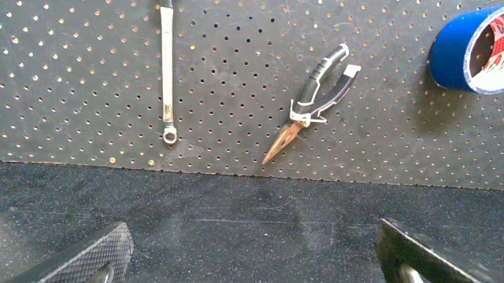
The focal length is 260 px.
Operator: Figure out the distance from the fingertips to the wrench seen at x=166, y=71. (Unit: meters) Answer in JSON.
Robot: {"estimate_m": 0.263}
